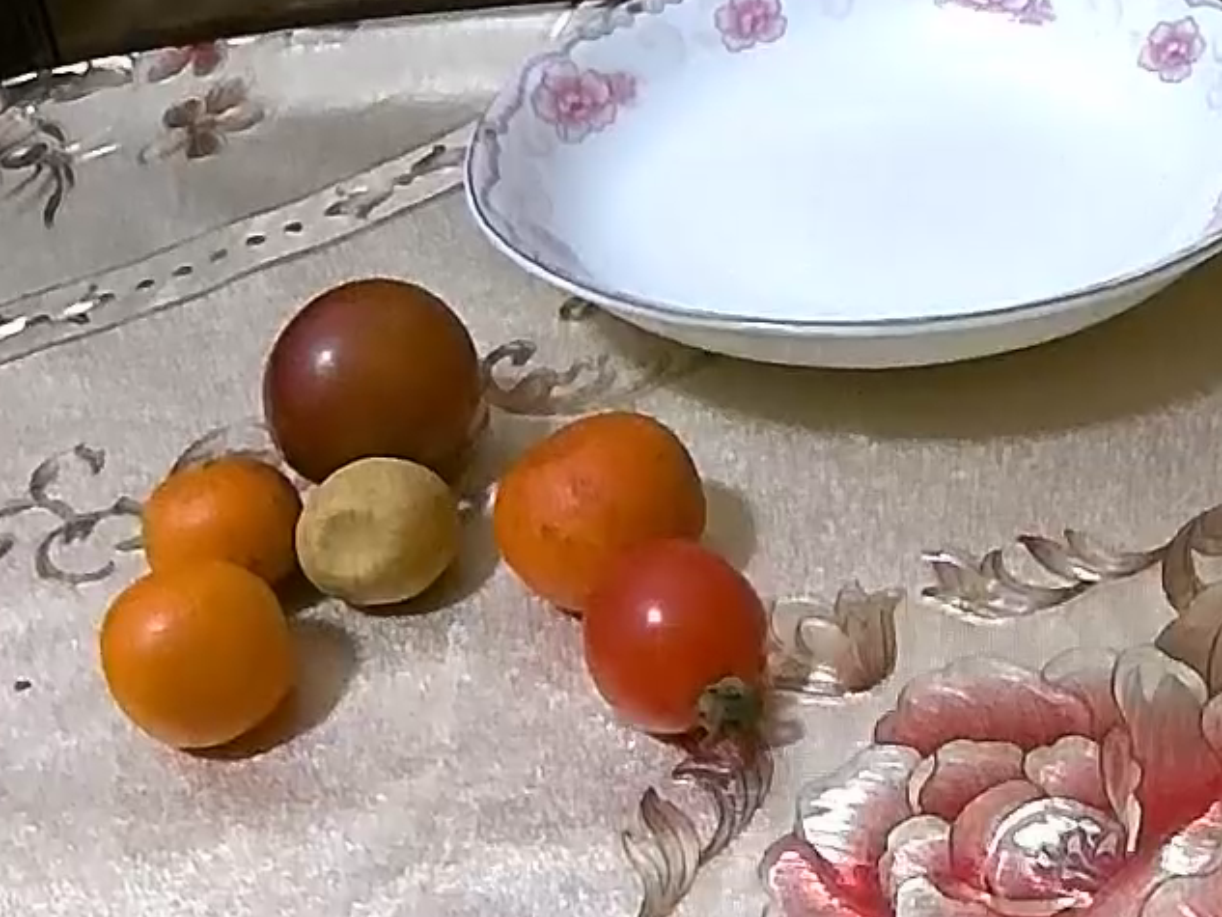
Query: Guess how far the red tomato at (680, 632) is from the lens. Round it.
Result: Roughly 0.21 m.
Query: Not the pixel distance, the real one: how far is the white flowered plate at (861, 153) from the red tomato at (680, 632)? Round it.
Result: Roughly 0.17 m.
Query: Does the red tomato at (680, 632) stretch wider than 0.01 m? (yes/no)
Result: Yes.
